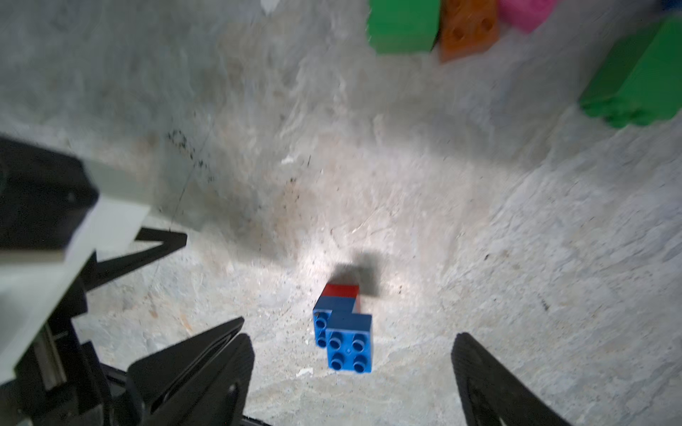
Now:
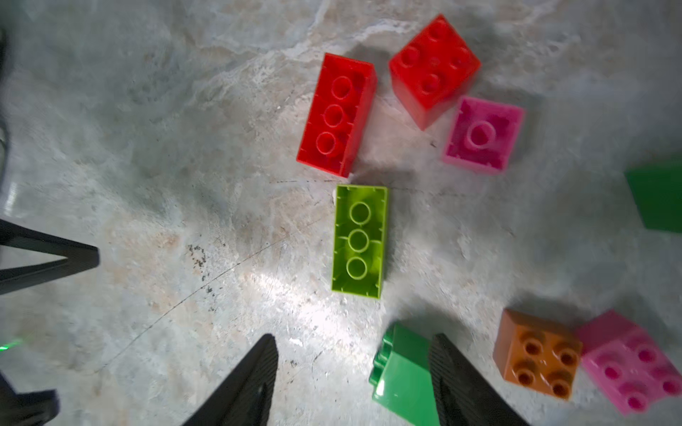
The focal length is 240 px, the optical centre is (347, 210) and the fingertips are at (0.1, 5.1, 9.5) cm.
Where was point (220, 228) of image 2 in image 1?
[184, 101]
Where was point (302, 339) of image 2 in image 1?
[291, 155]
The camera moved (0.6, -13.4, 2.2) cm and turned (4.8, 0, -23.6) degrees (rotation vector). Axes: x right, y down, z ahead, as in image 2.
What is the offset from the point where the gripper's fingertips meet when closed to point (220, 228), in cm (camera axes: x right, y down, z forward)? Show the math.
Match in image 1: (184, 101)
Lens distortion: small
Without the rotation = (184, 101) rotated by (-4.8, 0, 23.6) degrees = (242, 71)
Shift in y = 71 − 228 = -157 px
Pixels from centre = 71 − 210 = -139 px
Depth = (focal length × move down − pixels from centre × move ahead) / shift = (240 × (-13.4) − (-139) × 2.2) / (-157) = (-3216 − (-305.8)) / (-157) = -2910.2 / (-157) = 18.5 cm
Right of the camera = (x − centre x) × depth / focal length = (220 − 347) × 18.5 / 240 = -9.8 cm
Down from the camera = (y − centre y) × depth / focal length = (228 − 210) × 18.5 / 240 = 1.4 cm
Offset = (right, down, depth) − fingertips = (-9.8, 1.4, 18.5) − (0.1, 5.1, 9.5) = (-9.9, -3.7, 9.0) cm
If I closed now, would that point be between the fingertips? no
